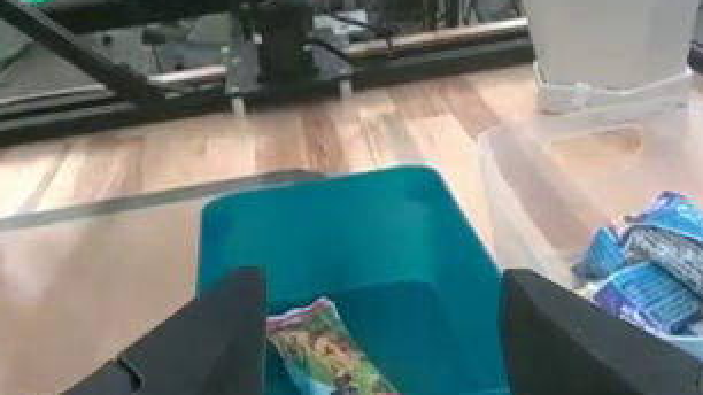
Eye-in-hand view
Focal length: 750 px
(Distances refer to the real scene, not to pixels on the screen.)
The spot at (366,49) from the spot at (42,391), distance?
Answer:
52.4 centimeters
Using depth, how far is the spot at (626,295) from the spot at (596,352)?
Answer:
25.1 centimeters
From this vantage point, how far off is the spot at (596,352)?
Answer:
8.0 centimeters
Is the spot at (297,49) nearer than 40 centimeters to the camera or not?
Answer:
Nope
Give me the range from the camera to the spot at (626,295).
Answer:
31.4 centimeters
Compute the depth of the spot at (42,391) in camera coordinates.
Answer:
37.8 centimeters
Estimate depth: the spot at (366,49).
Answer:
79.9 centimeters
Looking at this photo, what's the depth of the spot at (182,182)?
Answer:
59.9 centimeters
